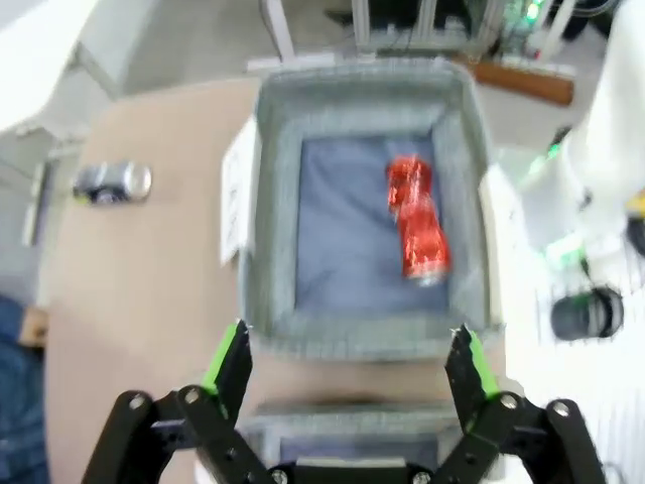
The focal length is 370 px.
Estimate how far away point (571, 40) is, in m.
1.428
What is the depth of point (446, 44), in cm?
132.3
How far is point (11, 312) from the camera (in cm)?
46.4
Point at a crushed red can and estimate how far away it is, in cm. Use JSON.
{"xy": [424, 242], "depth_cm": 33.8}
